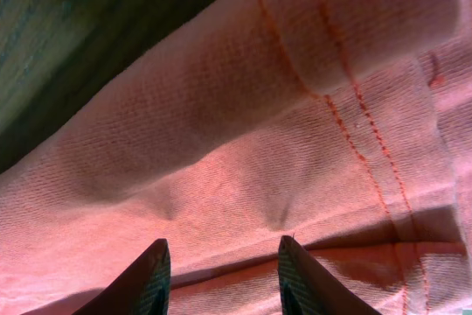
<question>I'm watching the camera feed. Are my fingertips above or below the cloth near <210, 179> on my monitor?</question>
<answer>below</answer>
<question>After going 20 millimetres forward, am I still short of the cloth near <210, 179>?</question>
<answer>no</answer>
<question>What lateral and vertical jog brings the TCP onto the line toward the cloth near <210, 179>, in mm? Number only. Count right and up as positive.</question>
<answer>(-4, 27)</answer>
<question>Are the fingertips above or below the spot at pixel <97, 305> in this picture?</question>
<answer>above</answer>
